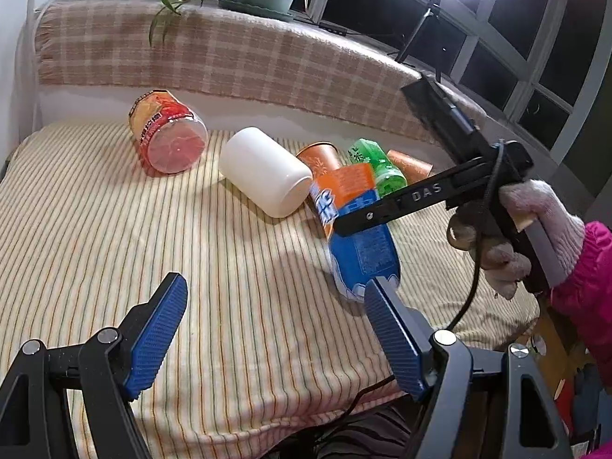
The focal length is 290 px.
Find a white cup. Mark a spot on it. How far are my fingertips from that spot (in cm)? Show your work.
Where the fingertips would meet: at (272, 281), depth ≈ 13.1 cm
White cup: at (254, 162), depth ≈ 31.3 cm
Ahead = object depth - fingertip depth = 31.3 - 13.1 = 18.2 cm
Right of the fingertips ≈ -2.0 cm
Down from the fingertips ≈ -8.3 cm
Distance = √(ahead² + right² + down²) = √(18.2² + (-2.0)² + (-8.3)²) = 20.1 cm
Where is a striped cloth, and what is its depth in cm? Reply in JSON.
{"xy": [76, 238], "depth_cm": 24.0}
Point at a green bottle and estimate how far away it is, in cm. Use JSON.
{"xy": [389, 179], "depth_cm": 38.3}
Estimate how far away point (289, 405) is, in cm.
18.0
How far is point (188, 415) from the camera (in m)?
0.160
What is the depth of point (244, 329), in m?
0.226
